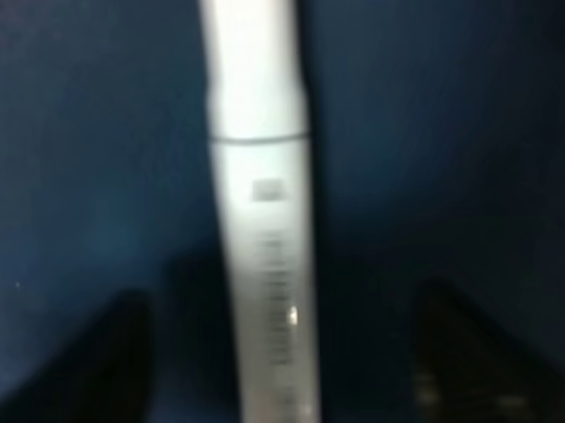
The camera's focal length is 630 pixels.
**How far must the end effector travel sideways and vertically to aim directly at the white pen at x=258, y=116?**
0.3 cm to the left, 4.2 cm up

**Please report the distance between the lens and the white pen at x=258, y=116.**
11.2 cm

